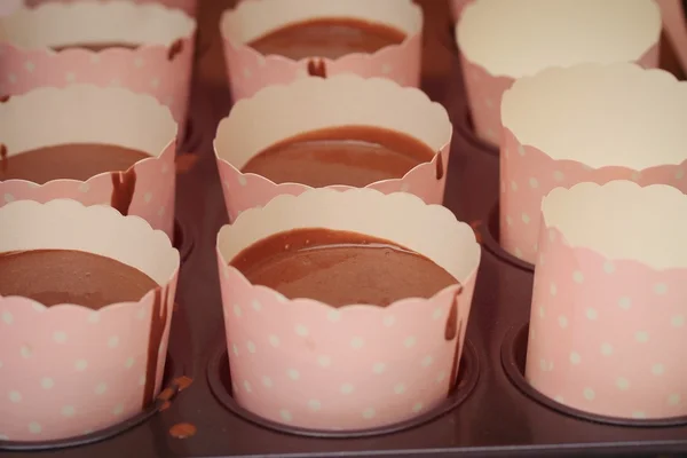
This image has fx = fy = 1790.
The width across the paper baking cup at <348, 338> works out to 7.0 centimeters.
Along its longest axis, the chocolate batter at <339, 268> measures 6.1 centimeters.
